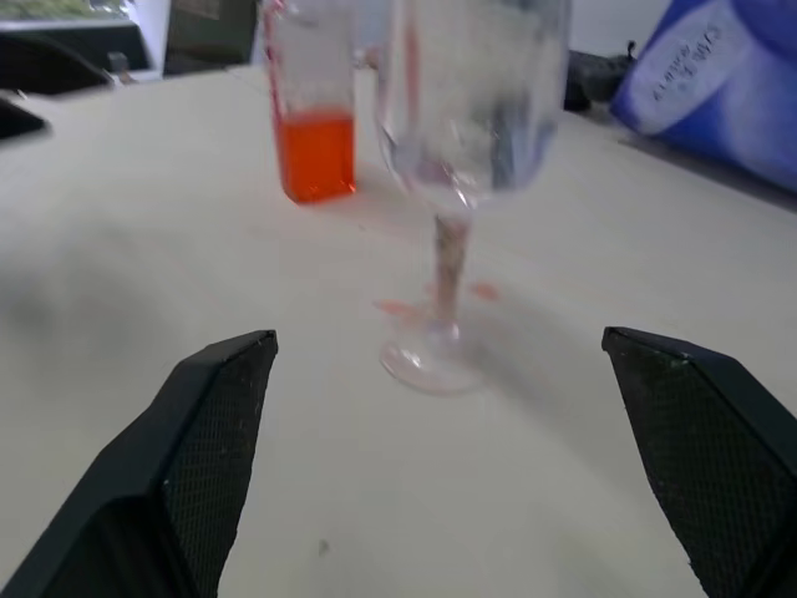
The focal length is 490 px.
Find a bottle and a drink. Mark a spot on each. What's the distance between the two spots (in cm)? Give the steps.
Bottle: pixel (308, 31), depth ≈ 32.7 cm
Drink: pixel (314, 140), depth ≈ 37.4 cm
Gap across the image ≈ 5.8 cm
Depth gap = 37.4 - 32.7 = 4.7 cm
Distance = sqrt(gap across the image^2 + depth gap^2) = sqrt(5.8^2 + 4.7^2) = 7.5 cm
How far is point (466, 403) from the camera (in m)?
0.24
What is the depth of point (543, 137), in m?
0.20
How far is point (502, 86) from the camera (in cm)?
17.9
